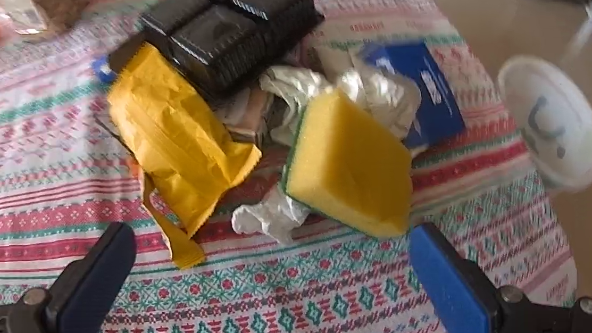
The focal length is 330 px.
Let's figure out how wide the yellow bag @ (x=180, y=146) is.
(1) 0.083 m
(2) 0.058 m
2
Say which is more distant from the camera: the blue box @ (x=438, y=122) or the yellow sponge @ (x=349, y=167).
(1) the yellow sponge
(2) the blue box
2
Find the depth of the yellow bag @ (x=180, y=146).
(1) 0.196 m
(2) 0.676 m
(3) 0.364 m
1
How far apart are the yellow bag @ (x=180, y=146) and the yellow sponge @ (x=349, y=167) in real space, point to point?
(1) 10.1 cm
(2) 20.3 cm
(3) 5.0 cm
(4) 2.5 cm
1
